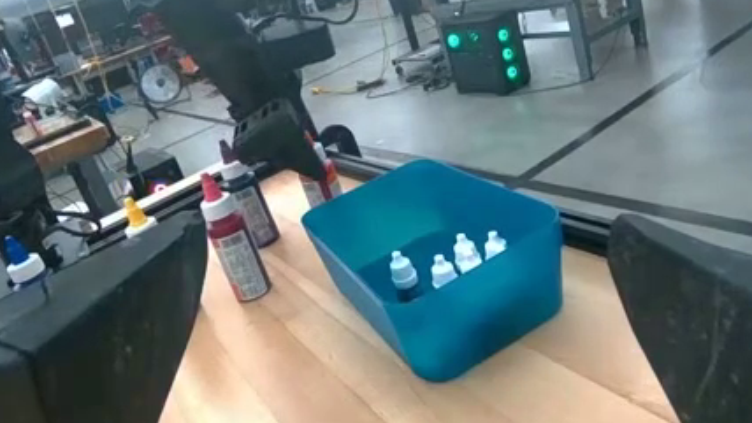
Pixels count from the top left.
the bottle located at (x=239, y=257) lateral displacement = 11.0cm to the left
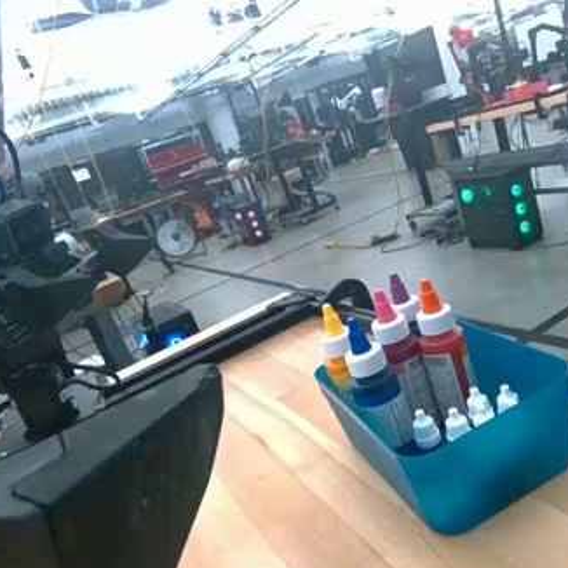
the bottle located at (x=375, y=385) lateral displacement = 0.7cm to the left
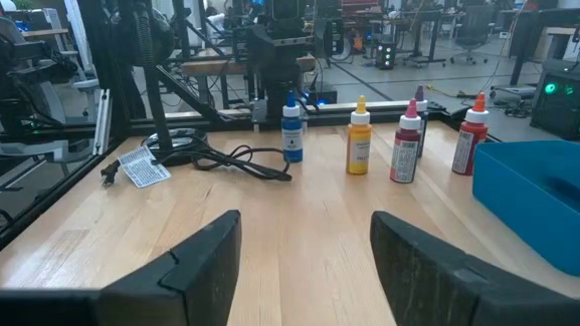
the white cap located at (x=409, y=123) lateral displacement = 17.2cm to the right
